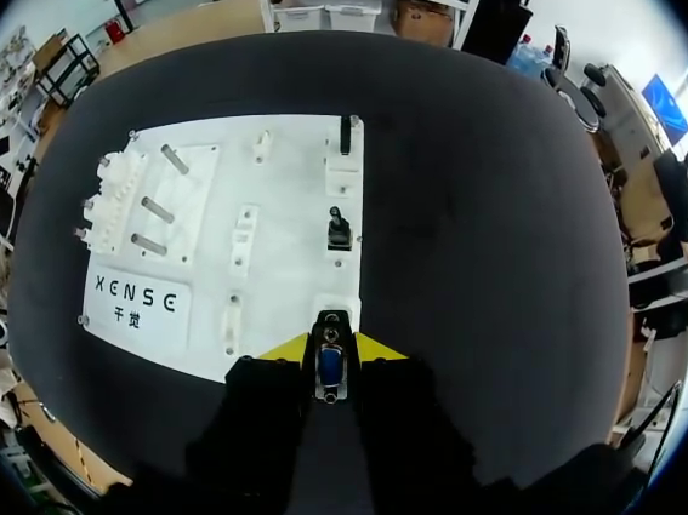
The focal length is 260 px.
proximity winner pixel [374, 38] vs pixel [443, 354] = Pixel [443, 354].
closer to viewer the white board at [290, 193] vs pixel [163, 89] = The white board at [290, 193].
